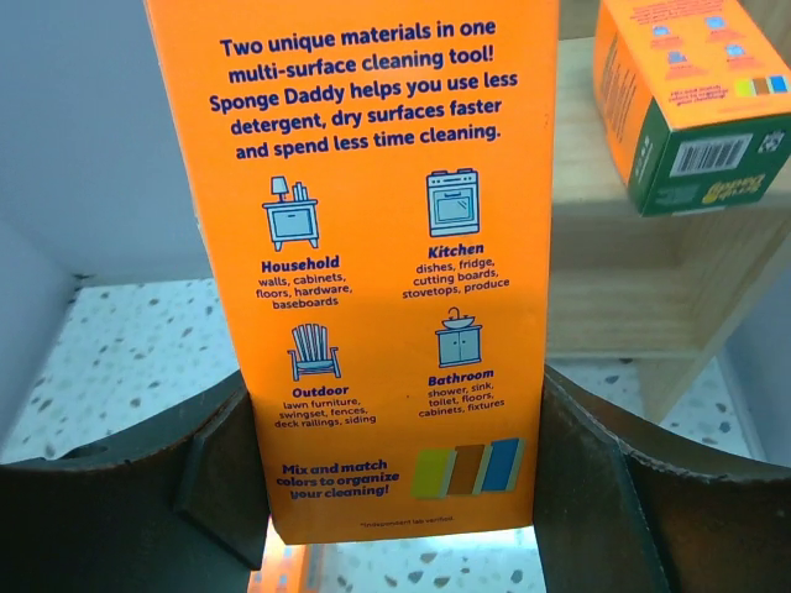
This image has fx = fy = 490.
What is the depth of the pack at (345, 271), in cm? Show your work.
Physical span ≈ 6.1 cm
Endpoints: (214, 271), (549, 271)
Span in pixels = 549 - 214 = 335 px
Depth = focal length * physical span / span in pixels = 490 * 6.1 / 335 = 8.9 cm
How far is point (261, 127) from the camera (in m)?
0.079
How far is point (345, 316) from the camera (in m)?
0.091
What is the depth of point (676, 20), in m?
0.282
